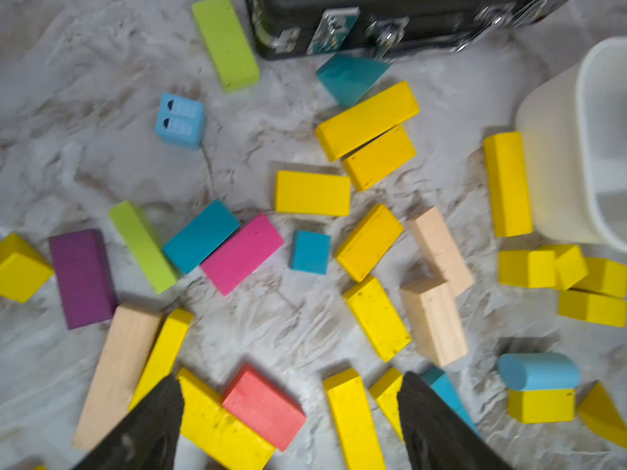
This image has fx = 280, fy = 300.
To grab the small yellow block at (13, 270), should the operator jog the gripper to the left or right, as seen in the camera image?
1. left
2. right

1

Which half of the frame is the worse place to drop a tool that must not touch the small yellow block at (13, 270), right or left?
1. right
2. left

2

If the picture were mirrored top-to-bottom, would the small yellow block at (13, 270) then sit nearer the bottom edge than the red block at (255, 400)?
1. no
2. yes

2

